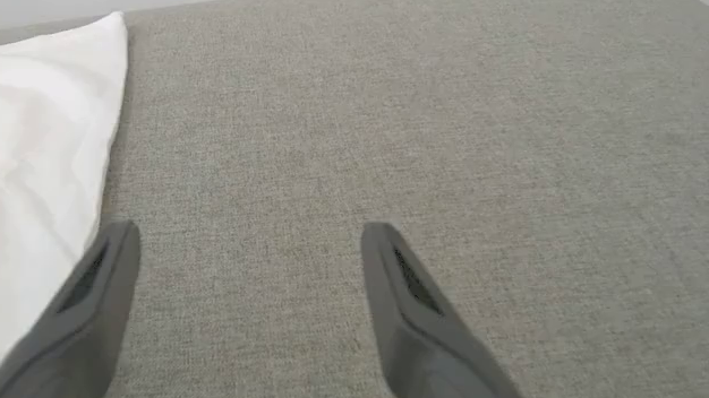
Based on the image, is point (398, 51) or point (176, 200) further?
point (398, 51)

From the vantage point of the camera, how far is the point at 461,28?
35.2 cm

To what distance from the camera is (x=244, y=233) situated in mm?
216

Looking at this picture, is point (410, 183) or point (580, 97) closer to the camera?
point (410, 183)

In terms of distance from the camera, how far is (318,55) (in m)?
0.320

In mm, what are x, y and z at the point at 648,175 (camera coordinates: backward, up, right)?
(-255, 10, 120)

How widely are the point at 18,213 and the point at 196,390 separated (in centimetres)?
11.3

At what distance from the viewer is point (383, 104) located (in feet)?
0.930

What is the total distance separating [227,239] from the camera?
0.213m

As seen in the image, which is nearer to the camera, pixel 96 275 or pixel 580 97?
pixel 96 275

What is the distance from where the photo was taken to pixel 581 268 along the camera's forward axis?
21.6 centimetres

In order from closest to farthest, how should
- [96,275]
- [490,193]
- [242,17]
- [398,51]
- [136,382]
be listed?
[96,275]
[136,382]
[490,193]
[398,51]
[242,17]

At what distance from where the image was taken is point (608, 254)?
22.1 centimetres

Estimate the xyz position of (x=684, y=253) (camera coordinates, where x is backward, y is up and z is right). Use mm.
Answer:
(-224, -19, 117)

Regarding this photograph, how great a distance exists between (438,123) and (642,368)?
130 millimetres

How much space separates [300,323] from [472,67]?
187 millimetres

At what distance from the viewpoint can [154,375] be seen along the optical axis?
0.174 meters

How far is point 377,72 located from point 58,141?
16.9 centimetres

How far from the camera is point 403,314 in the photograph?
94 millimetres

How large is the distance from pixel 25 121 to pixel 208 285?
14.8 cm

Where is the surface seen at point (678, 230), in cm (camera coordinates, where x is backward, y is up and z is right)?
(-23.3, -1.1, 12.0)

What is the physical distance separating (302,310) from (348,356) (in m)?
0.022

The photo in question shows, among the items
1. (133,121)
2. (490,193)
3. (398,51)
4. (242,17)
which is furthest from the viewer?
(242,17)
